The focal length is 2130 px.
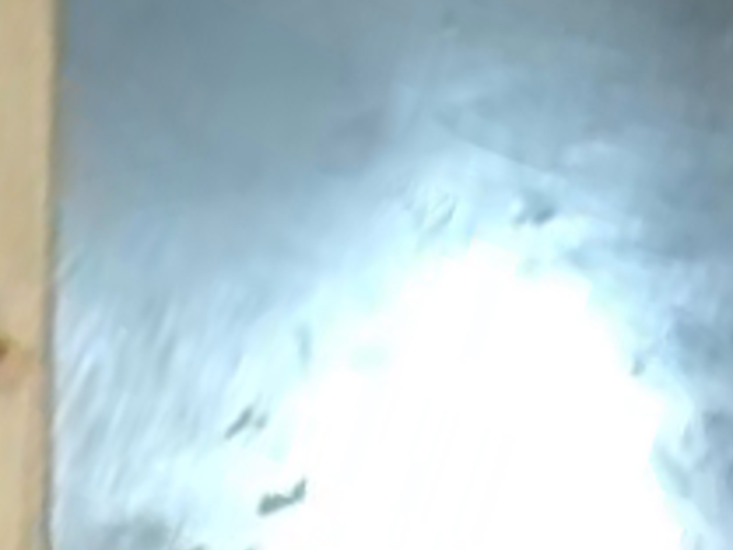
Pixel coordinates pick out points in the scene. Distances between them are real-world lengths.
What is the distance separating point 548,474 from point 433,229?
5.07 inches

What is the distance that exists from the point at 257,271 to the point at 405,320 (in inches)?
2.54

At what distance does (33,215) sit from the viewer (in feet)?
2.795

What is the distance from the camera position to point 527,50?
0.911 m

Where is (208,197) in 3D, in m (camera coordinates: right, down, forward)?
(-0.064, -0.031, 0.867)

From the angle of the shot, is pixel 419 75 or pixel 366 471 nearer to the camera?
pixel 366 471

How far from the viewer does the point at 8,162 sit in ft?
2.892

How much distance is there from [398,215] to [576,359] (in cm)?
10.4

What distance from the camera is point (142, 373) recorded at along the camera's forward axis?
0.812 m

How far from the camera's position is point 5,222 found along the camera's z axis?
85.2 cm

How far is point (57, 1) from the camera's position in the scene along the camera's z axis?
37.81 inches

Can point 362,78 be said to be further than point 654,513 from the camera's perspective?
Yes

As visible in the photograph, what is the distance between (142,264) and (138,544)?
0.436 ft

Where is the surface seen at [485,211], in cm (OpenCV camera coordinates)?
(4.8, -2.6, 86.2)

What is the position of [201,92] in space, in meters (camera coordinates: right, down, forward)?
(-0.070, -0.077, 0.900)

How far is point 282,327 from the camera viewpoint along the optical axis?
816 millimetres

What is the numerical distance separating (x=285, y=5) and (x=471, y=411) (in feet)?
0.761

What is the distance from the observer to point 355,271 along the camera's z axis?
0.839m

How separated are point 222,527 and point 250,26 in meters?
0.261

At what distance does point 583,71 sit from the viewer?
0.907m

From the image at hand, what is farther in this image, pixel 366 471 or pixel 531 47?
pixel 531 47
